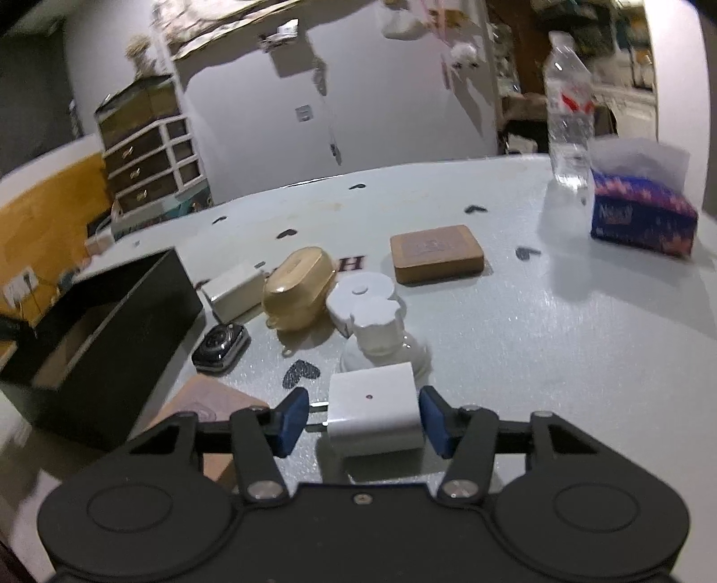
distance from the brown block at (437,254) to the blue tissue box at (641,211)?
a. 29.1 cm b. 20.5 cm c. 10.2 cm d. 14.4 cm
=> b.
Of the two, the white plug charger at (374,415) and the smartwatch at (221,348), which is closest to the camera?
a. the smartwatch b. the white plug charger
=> b.
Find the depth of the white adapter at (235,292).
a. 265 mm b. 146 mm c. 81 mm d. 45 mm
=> a.
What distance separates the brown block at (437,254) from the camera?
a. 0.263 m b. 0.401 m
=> a.
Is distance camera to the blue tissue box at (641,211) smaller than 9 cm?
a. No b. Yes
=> a.
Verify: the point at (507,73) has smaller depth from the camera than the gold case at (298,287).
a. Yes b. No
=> b.
